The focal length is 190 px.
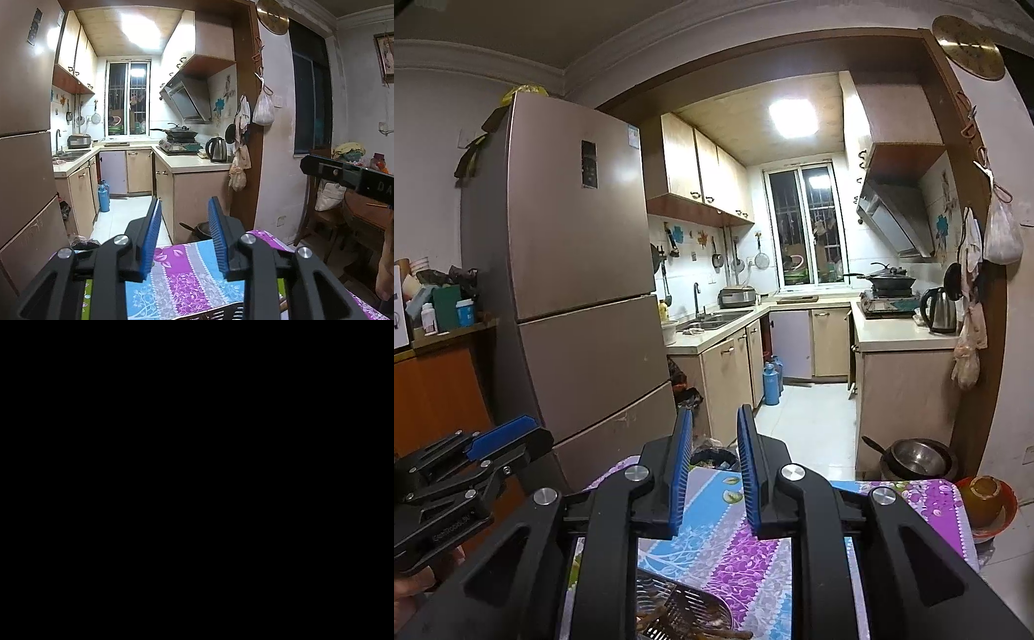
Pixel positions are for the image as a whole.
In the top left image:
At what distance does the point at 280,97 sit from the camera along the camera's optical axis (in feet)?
4.17

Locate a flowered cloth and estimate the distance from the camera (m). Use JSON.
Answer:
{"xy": [181, 281], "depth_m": 0.411}

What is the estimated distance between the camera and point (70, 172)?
1.23m

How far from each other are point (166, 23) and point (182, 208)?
200.5 cm

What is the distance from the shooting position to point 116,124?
3024mm

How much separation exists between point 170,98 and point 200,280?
8.183ft

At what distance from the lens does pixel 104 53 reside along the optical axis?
2474 mm

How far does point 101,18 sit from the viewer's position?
1.46m

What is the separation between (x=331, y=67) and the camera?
5.229ft

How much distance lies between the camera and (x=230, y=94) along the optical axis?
1.60 m

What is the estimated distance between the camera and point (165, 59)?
242.2 centimetres

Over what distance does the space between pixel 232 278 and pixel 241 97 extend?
1449 millimetres

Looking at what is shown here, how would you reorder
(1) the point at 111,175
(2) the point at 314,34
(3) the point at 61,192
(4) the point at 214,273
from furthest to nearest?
(1) the point at 111,175
(2) the point at 314,34
(3) the point at 61,192
(4) the point at 214,273

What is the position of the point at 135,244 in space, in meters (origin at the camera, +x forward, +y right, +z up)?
(0.076, -0.027, -0.039)

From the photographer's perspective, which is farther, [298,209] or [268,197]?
[298,209]

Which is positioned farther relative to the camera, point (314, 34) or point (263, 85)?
point (314, 34)

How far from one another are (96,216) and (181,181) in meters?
1.41

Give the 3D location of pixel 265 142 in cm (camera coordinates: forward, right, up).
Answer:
(127.1, 48.2, 12.5)
